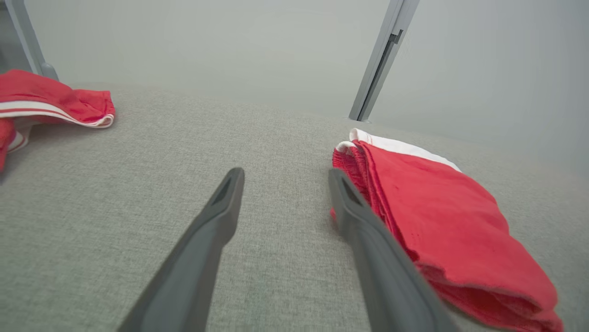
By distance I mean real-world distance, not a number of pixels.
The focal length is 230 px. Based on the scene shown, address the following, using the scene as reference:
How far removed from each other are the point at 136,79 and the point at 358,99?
2.218ft

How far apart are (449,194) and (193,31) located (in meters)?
0.676

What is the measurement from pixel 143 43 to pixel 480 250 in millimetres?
815

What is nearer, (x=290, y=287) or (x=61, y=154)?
(x=290, y=287)

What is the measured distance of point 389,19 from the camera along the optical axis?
55.5cm

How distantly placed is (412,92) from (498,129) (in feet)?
1.088

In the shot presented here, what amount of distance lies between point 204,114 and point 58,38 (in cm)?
68.9

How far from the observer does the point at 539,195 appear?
1.020ft

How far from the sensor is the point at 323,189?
0.764ft

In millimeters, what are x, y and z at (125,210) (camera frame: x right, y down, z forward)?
(-136, 42, 177)

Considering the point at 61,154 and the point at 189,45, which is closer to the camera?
the point at 61,154

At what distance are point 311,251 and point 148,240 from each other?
124mm

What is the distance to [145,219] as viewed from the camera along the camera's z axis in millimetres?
174

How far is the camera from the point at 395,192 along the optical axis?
0.590 ft

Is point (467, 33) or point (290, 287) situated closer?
point (290, 287)

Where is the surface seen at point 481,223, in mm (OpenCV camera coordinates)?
(147, 50, 170)

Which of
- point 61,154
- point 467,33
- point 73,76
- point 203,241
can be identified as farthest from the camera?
point 73,76

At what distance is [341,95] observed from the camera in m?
0.672

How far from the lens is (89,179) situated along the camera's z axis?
7.63 inches

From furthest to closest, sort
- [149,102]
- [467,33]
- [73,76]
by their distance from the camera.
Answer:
[73,76]
[467,33]
[149,102]

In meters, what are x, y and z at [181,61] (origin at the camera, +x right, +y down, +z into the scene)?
(-0.322, -0.281, 0.632)

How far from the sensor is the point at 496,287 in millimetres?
130

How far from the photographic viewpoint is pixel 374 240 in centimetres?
6.9
